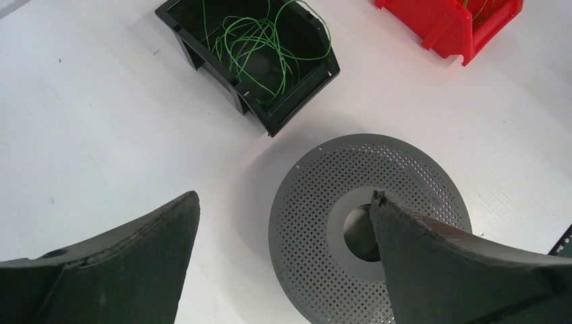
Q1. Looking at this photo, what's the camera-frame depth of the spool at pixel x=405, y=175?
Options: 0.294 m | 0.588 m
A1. 0.294 m

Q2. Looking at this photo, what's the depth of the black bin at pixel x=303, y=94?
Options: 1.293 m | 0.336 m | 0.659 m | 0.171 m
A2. 0.336 m

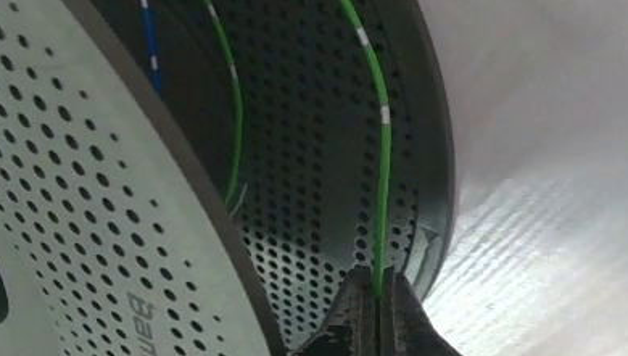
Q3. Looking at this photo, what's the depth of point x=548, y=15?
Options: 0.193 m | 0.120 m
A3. 0.120 m

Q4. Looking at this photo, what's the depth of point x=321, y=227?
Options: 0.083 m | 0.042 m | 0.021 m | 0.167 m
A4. 0.167 m

